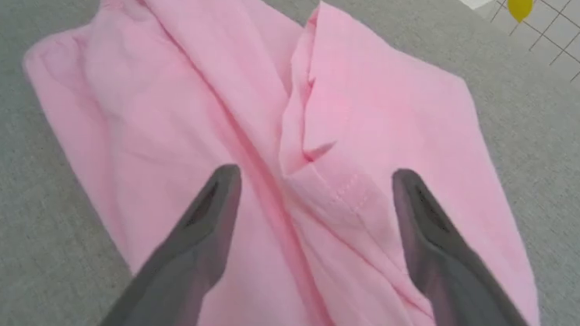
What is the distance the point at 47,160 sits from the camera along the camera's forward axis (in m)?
0.183

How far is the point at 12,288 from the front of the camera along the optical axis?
156 mm

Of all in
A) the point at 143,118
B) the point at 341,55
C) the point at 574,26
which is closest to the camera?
the point at 143,118

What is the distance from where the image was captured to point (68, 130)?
0.546 feet

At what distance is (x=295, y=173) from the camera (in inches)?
5.49

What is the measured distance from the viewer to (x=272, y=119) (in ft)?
0.535

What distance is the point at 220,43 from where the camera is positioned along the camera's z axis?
0.603 ft

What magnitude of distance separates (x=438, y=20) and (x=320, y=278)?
0.243 metres

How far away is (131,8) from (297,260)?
14.8 centimetres

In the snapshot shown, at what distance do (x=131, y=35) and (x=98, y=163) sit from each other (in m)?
0.062

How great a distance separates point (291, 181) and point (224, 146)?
0.121 ft

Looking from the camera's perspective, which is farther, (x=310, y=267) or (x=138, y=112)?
(x=138, y=112)

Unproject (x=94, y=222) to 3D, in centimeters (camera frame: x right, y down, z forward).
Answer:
(-8.5, 2.6, 17.1)

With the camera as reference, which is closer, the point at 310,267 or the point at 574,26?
the point at 310,267

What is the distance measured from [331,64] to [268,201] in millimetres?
77

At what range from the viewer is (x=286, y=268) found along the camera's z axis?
0.147 meters

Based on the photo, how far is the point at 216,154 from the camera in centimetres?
15.5

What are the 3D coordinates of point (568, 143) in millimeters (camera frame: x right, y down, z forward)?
(180, -12, 240)

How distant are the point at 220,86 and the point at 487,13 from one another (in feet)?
2.608

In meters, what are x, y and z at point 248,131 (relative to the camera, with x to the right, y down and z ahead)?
(-0.017, -0.013, 0.159)

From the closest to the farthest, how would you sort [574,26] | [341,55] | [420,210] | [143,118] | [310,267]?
[420,210]
[310,267]
[143,118]
[341,55]
[574,26]

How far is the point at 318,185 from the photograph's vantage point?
137mm
